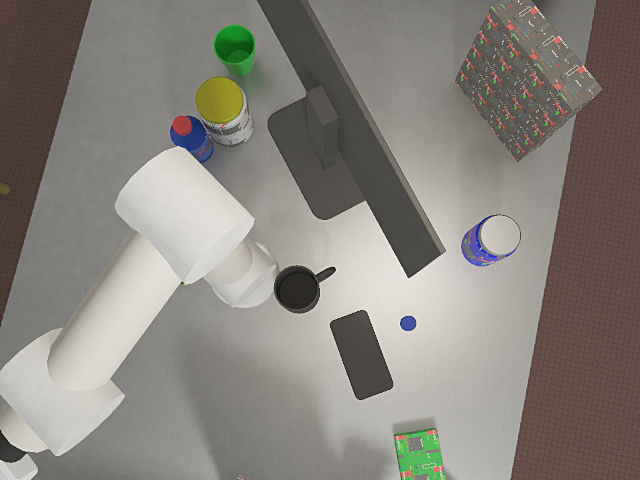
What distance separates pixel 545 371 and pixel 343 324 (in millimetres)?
1006

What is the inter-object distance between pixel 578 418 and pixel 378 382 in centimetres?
102.5

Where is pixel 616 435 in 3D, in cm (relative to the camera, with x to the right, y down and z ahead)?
(82.6, 54.4, 201.1)

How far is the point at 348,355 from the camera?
1.25 m

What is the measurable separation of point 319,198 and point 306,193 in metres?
0.03

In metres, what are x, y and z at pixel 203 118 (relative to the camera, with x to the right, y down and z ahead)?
(-0.191, -0.199, 1.185)

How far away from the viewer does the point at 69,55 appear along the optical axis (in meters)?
2.18

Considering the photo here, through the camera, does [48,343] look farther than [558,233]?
No

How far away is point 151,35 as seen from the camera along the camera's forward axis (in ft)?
4.41

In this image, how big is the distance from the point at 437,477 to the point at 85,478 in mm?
597

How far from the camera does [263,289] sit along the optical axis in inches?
48.84

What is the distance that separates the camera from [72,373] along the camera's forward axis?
730 mm

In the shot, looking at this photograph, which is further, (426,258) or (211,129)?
(211,129)

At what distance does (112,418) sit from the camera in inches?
49.10

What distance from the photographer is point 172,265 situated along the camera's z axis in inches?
26.83

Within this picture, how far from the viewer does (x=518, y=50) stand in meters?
1.04

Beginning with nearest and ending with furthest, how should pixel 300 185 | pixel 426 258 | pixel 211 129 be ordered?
pixel 426 258, pixel 211 129, pixel 300 185
